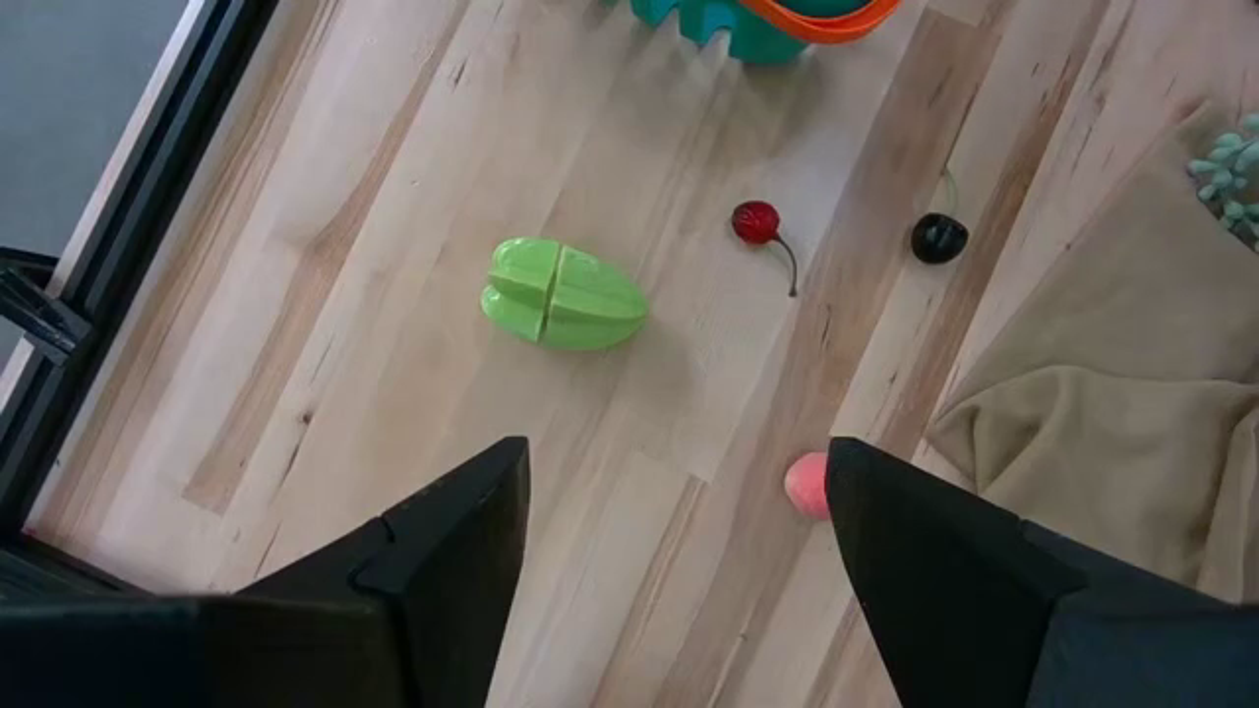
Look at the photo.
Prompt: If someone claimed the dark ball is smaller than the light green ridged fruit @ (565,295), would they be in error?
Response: no

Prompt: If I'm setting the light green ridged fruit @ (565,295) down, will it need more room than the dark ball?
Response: yes

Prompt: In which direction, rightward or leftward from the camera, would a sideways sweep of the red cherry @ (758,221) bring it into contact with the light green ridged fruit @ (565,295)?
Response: leftward

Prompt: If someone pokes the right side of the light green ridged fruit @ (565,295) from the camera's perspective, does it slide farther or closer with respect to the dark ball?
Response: farther

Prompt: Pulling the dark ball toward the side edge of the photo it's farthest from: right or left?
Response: left

